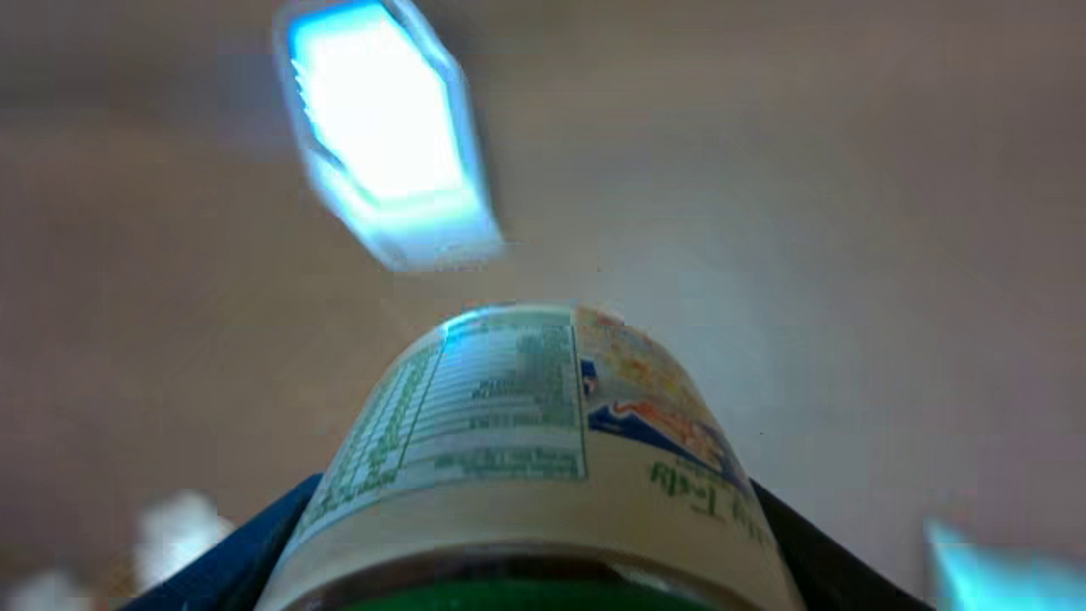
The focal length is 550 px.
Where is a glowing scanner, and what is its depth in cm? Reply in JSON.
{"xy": [387, 136], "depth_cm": 32.0}
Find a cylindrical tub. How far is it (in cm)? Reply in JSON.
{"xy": [528, 431], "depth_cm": 6.6}
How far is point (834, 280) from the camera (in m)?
0.323
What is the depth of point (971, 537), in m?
0.287
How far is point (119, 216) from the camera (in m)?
0.429
